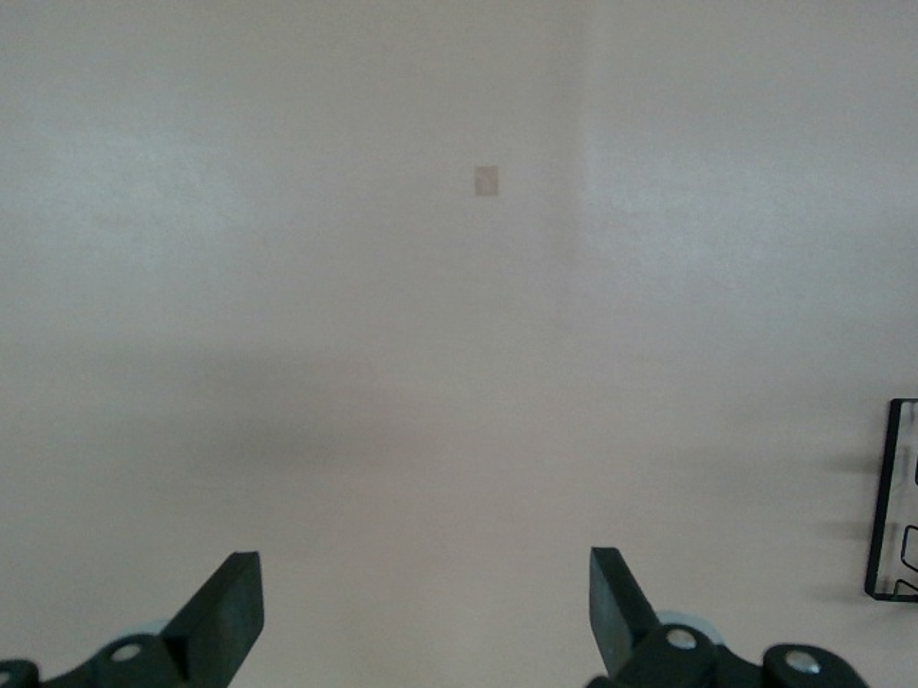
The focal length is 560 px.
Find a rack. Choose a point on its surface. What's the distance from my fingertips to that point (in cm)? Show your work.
Where the fingertips would meet: pixel (428, 560), depth: about 16.4 cm
Rack: pixel (897, 502), depth: about 60.0 cm
Ahead = object depth - fingertip depth = 60.0 - 16.4 = 43.6 cm
Right of the fingertips: about 48.3 cm
Down from the fingertips: about 10.4 cm
Distance = sqrt(ahead^2 + right^2 + down^2) = sqrt(43.6^2 + 48.3^2 + 10.4^2) = 65.9 cm
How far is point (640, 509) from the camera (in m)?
0.604
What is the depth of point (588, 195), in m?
0.562
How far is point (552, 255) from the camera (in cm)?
57.0
